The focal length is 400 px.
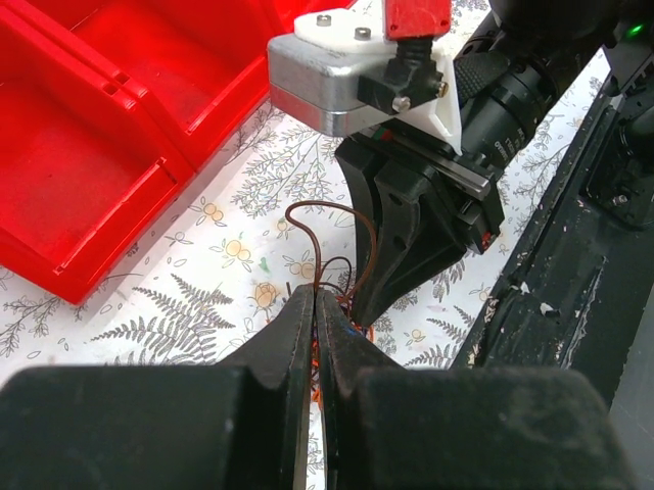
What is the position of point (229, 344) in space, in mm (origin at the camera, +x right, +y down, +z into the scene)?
(-65, 70, 293)

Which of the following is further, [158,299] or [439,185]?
[158,299]

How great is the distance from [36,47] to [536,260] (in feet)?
1.382

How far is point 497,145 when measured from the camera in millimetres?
189

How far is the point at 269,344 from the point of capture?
0.295 feet

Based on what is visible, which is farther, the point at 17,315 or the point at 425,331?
the point at 425,331

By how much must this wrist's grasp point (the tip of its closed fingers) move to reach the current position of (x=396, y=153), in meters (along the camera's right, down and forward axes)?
(0.035, -0.059, 0.025)

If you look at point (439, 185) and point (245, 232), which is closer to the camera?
point (439, 185)

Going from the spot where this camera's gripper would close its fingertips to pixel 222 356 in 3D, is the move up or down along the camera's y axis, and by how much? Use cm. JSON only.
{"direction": "down", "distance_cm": 6.0}

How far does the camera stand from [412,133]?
173mm

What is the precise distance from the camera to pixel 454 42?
16.47 inches

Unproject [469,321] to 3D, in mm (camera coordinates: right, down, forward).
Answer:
(127, 61, 338)

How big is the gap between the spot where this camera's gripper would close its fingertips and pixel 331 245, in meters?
0.182

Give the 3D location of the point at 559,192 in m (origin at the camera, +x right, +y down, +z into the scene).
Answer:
(0.241, -0.056, 0.397)

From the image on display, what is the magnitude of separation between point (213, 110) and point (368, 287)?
0.170m

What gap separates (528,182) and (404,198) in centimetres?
28.3

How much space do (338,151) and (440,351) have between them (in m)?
0.208

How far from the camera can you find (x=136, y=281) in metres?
0.291

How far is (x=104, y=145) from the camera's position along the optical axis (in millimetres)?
309

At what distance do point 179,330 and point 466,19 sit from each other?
428 mm

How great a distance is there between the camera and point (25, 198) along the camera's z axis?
288 mm

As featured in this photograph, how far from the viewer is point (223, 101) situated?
0.959ft

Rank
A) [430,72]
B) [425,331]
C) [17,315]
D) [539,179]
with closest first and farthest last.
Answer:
[430,72] < [17,315] < [425,331] < [539,179]

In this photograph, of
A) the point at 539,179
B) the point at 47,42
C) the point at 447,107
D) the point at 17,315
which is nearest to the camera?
the point at 447,107

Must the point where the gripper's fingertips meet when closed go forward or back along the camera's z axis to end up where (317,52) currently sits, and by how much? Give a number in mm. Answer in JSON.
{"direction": "back", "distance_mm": 25}

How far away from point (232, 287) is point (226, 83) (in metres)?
0.179

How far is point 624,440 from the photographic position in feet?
1.113
